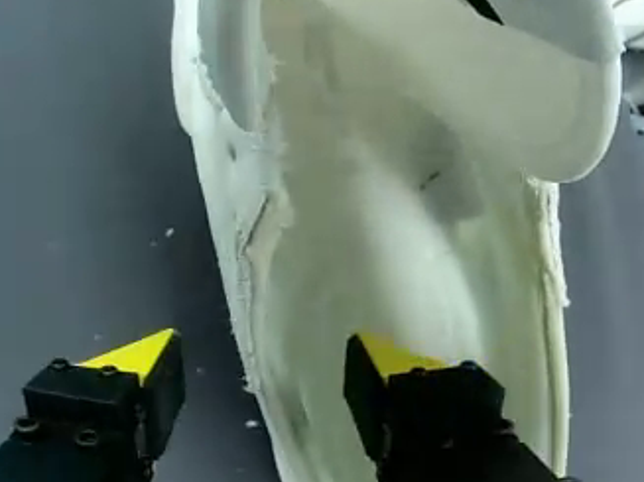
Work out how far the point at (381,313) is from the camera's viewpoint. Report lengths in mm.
Approx. 157 mm.
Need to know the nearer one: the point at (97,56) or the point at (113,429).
The point at (113,429).
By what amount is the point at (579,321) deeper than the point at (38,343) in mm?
Approx. 33 mm.
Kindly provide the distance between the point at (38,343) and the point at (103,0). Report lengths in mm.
Approx. 181 mm.
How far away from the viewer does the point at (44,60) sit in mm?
Approx. 166 mm.
